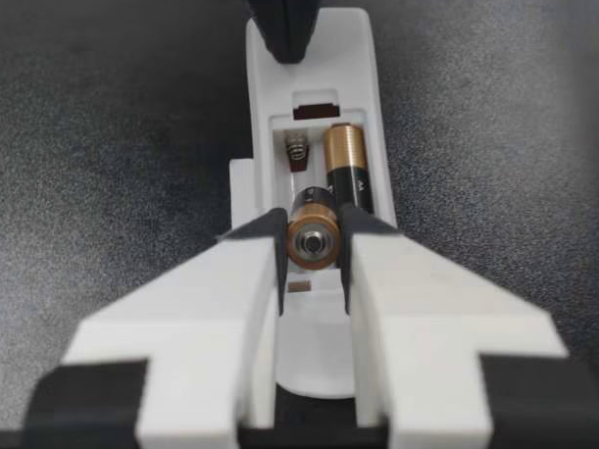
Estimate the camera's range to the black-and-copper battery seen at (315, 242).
12.4 cm.
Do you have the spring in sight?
Yep.
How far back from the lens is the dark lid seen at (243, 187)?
Not found.
